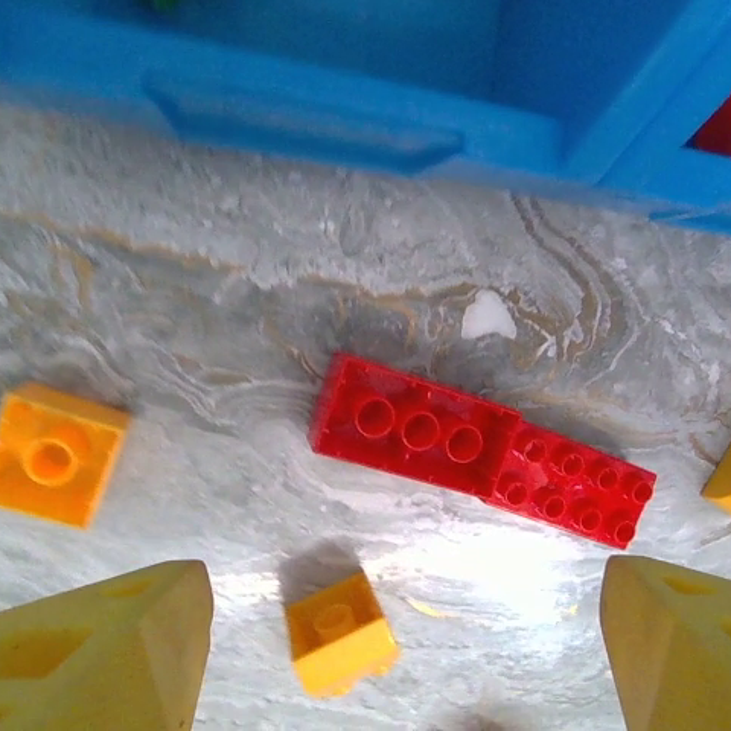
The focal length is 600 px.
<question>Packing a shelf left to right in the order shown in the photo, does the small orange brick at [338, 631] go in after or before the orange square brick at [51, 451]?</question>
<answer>After</answer>
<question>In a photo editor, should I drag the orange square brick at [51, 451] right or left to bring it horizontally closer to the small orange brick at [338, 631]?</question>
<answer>Right</answer>
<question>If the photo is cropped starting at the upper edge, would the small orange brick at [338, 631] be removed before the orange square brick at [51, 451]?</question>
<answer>No</answer>
